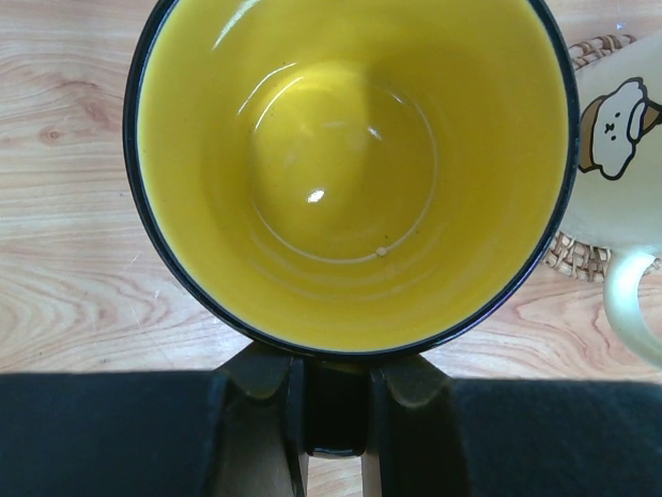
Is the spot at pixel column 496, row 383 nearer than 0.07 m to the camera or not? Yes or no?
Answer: Yes.
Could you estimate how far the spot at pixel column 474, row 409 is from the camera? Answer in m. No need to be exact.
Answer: 0.03 m.
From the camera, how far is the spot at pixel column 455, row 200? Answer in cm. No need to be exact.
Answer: 12 cm.
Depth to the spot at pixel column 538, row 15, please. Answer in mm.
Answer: 86 mm.
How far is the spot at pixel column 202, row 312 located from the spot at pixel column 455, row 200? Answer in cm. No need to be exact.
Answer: 11 cm.
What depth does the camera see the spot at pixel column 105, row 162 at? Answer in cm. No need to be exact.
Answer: 17 cm.
